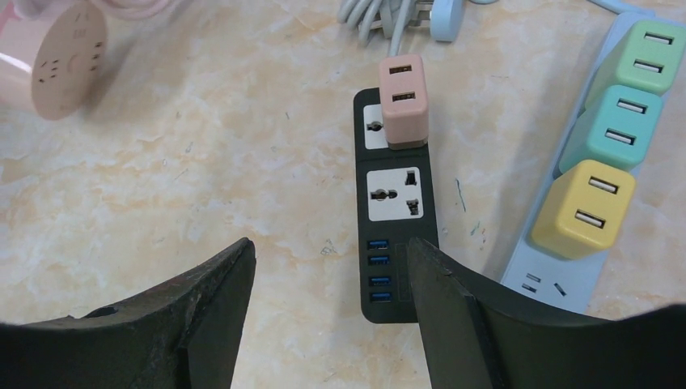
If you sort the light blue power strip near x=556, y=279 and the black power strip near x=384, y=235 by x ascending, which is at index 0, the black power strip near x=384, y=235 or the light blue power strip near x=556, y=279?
the black power strip
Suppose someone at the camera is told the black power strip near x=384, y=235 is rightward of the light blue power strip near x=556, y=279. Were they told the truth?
no
